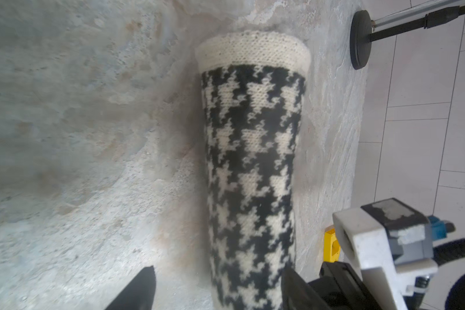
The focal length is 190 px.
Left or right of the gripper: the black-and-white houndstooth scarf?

right

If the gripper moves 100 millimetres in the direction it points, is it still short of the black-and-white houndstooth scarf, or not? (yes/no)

no

